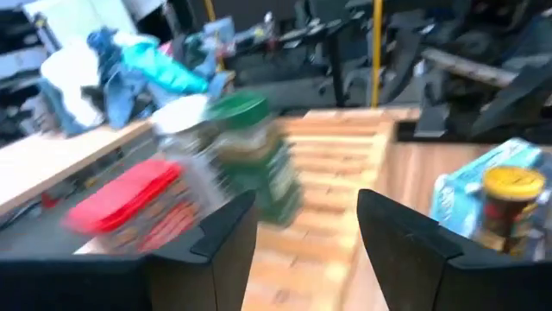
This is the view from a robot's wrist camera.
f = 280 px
For someone behind the camera facing the same way, is the red cap at (100, 214) on their right-hand side? no
Taking the gripper as zero, is the red cap at (100, 214)'s sideways error toward the camera's left or right? left
